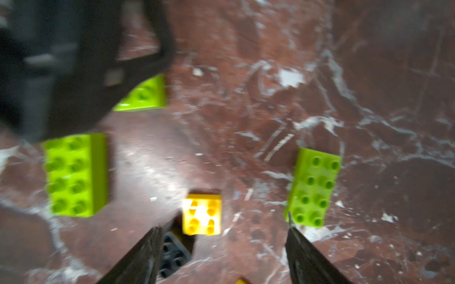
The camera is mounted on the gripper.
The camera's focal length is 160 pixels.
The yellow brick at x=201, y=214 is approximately 0.035 m in width.
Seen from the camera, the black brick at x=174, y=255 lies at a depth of 0.136 m.
